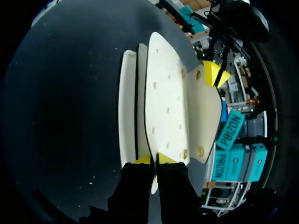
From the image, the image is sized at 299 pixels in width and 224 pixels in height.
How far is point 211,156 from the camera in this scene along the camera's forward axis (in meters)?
0.754

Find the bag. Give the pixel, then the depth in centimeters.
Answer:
[166,107], 12.5 centimeters

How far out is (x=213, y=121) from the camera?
0.143 meters

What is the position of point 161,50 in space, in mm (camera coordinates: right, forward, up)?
(10, 119, 94)

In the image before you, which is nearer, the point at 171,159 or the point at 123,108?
the point at 171,159

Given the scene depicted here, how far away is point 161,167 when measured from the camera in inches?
2.90

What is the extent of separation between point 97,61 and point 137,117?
0.099 metres

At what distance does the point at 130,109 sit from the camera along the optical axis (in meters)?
0.136

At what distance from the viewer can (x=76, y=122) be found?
0.083 metres

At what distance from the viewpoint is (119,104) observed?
0.408 ft

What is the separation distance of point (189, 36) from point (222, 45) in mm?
3544

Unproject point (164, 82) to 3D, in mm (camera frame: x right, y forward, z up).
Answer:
(12, 122, 43)

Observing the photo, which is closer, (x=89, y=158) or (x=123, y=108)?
(x=89, y=158)

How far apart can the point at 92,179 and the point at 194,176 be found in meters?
0.375

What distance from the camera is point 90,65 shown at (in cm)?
9.4

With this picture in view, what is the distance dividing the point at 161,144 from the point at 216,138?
2.933ft

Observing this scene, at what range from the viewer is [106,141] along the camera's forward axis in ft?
0.350

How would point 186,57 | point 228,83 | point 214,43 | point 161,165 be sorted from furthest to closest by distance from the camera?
1. point 228,83
2. point 186,57
3. point 214,43
4. point 161,165
